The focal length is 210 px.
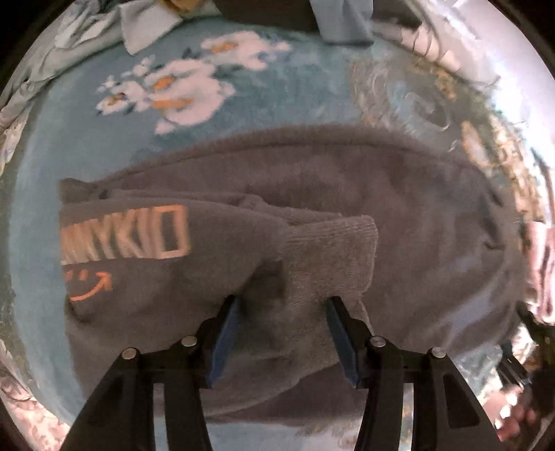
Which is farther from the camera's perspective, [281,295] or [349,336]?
[281,295]

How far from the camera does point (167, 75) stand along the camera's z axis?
13.9cm

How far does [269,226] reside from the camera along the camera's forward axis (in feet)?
0.32

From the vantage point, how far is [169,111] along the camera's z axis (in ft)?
0.46

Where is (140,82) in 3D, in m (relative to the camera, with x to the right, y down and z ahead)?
(-0.142, -0.161, 0.136)

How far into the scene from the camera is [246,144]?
0.484 feet

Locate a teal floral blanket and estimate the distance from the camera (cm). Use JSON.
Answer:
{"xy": [277, 93], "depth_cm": 15.0}

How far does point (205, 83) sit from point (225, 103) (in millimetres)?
36

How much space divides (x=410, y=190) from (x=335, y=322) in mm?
131

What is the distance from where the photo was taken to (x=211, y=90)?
14.5cm

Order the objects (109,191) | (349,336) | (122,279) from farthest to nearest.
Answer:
(109,191), (122,279), (349,336)

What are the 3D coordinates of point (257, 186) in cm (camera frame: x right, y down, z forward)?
(-1.6, -3.8, 14.6)

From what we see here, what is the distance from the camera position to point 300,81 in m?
0.15

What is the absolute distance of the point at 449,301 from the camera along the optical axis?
142mm

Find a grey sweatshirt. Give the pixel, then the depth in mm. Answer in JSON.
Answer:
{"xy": [398, 207], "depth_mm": 152}

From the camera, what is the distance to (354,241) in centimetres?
10.6

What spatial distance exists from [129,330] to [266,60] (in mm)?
248

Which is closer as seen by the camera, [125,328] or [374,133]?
[125,328]

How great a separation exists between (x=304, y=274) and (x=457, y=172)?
0.626ft
